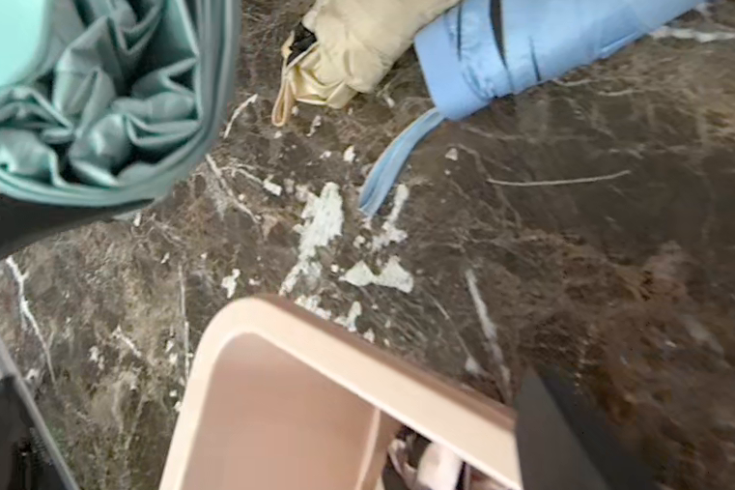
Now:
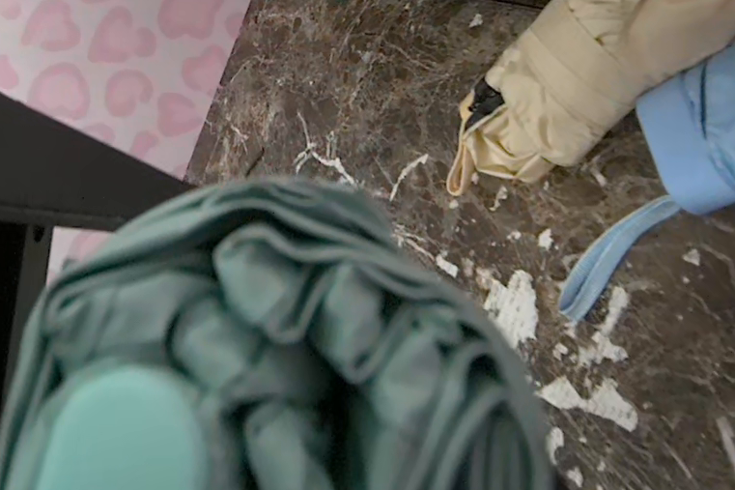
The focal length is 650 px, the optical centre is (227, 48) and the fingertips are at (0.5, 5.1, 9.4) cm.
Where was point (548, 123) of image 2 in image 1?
[350, 55]
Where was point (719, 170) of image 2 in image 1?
[468, 84]
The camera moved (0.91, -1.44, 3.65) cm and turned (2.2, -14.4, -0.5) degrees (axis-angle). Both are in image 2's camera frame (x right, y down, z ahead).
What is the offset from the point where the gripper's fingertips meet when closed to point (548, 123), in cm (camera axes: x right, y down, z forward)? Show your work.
Match in image 1: (350, 55)
Lens distortion: small, but non-square pixels can throw off triangulation
Depth by eye ≈ 31.0 cm
Right of the camera ≈ 15.3 cm
Down from the camera ≈ 3.3 cm
From the fingertips = (right, down, depth) − fingertips = (15.3, 3.3, 31.0) − (0.5, 5.1, 9.4) = (14.8, -1.8, 21.6) cm
If I closed now, would that point be between the fingertips? no
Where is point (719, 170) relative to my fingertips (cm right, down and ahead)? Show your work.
Match in image 1: (468, 84)
Lens distortion: small, but non-square pixels can throw off triangulation
Depth by eye ≈ 25.6 cm
Right of the camera ≈ 19.4 cm
Down from the camera ≈ 4.5 cm
From the fingertips = (right, down, depth) − fingertips = (19.4, 4.5, 25.6) − (0.5, 5.1, 9.4) = (18.9, -0.6, 16.2) cm
If I closed now, would that point be between the fingertips? no
